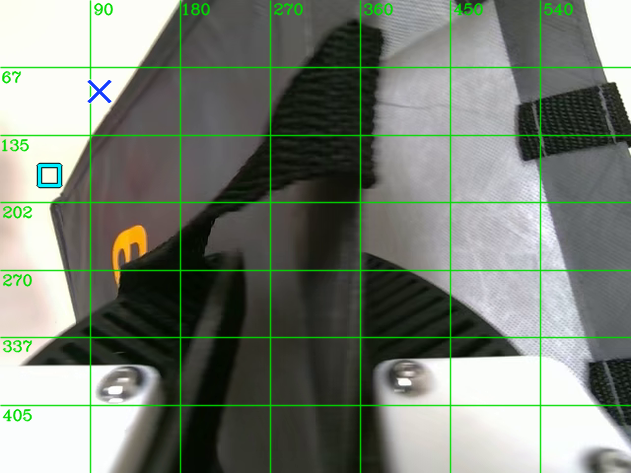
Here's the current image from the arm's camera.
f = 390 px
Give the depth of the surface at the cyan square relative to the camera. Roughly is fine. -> approx. 15 inches
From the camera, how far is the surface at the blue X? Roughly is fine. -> approx. 17 inches
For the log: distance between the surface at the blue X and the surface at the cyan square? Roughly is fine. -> approx. 4 inches
